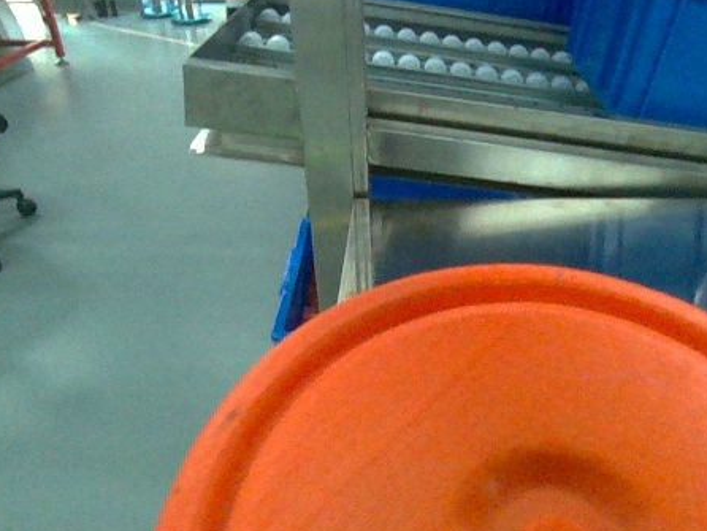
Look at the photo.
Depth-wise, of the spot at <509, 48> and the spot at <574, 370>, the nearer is the spot at <574, 370>.
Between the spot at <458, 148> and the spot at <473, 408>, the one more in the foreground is the spot at <473, 408>.
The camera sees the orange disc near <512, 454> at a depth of 80 mm.
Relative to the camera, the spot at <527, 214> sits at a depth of 640 mm.
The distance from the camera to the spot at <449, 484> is 78 mm.
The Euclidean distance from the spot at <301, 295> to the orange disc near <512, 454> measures 984 mm.
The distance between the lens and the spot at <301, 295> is 1058 mm.
